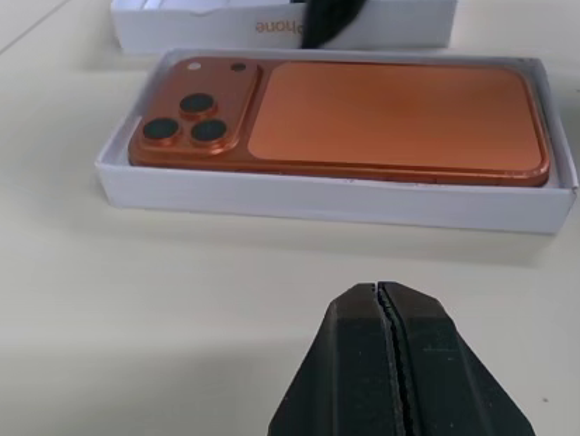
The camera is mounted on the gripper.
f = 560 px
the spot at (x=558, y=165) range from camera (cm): 20.4
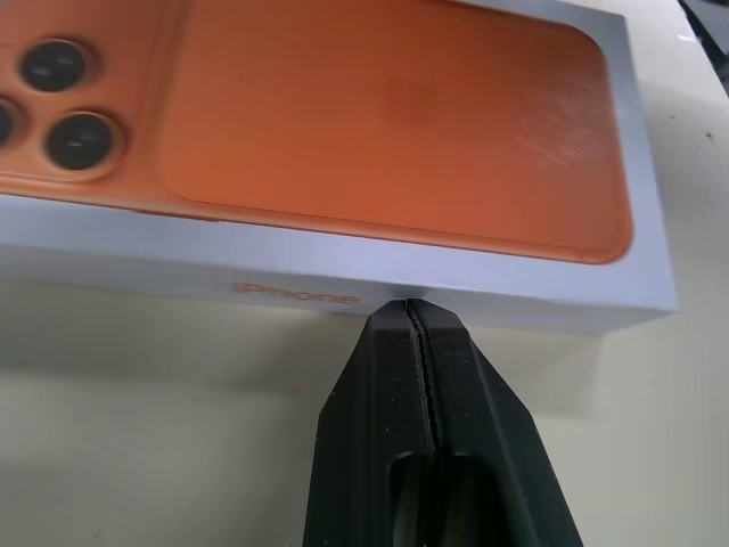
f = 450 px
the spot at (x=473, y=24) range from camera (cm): 10.3
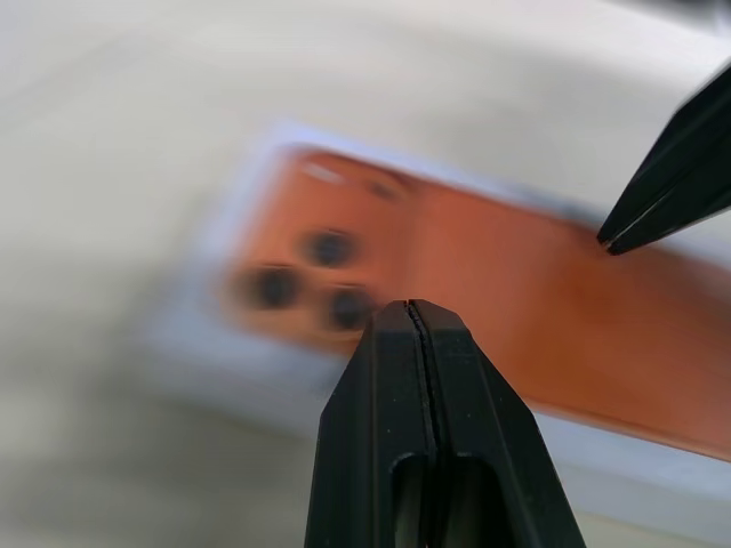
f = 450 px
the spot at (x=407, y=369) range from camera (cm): 6.7
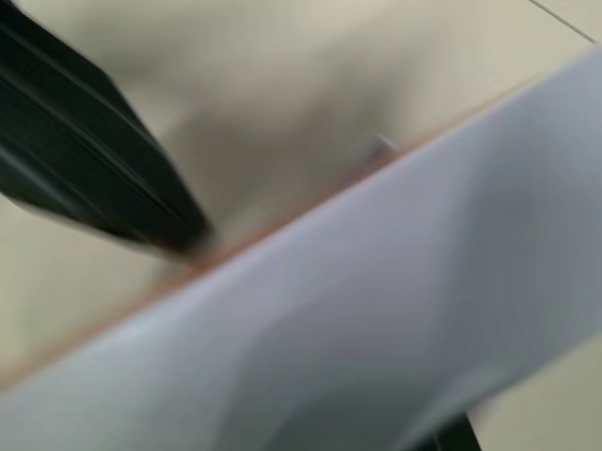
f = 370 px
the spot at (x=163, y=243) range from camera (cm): 7.1
